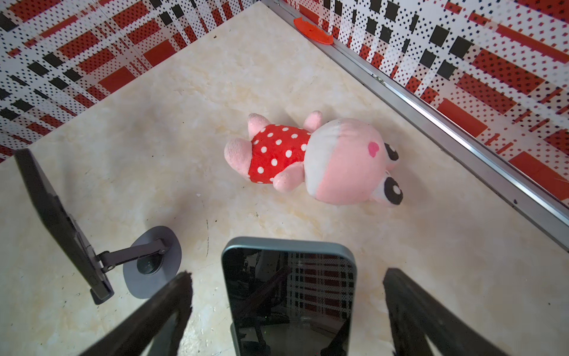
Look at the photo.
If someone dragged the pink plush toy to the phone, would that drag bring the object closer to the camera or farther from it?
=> Closer
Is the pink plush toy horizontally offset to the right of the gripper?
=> Yes
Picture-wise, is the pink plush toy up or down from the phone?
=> Up
